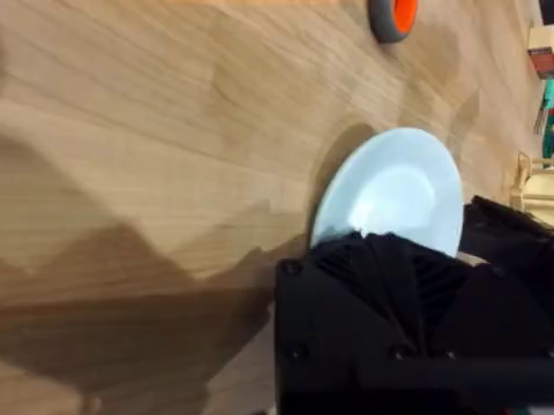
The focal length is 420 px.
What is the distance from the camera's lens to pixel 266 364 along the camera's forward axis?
0.178m

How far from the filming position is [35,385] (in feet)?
0.329

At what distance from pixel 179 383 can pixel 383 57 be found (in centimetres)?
19.6

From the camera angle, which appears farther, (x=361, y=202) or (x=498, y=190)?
(x=498, y=190)

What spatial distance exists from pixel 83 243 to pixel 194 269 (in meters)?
0.041

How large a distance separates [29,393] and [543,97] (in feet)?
3.052

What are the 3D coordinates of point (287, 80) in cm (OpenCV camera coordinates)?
(0.4, -5.1, 16.8)

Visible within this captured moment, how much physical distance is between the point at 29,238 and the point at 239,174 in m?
0.073

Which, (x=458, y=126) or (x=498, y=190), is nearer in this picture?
(x=458, y=126)

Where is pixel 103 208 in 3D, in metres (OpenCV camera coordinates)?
(-0.046, 0.000, 0.110)

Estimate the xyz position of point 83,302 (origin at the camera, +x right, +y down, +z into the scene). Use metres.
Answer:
(-0.051, 0.025, 0.108)

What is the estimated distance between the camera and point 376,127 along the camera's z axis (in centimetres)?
24.0

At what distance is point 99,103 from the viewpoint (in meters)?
0.106

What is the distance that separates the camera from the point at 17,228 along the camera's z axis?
0.307 ft

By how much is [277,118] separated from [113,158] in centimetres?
7.4

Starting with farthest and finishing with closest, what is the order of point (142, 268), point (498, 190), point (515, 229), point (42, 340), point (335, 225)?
point (498, 190)
point (515, 229)
point (335, 225)
point (142, 268)
point (42, 340)

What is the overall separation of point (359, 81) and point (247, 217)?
4.14 inches

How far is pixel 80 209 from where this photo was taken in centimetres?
10.5

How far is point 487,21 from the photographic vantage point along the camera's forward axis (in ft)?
1.362

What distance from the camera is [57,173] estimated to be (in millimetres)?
100

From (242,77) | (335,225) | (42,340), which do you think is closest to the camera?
(42,340)

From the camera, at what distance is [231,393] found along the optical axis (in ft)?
0.529

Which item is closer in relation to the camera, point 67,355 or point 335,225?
point 67,355
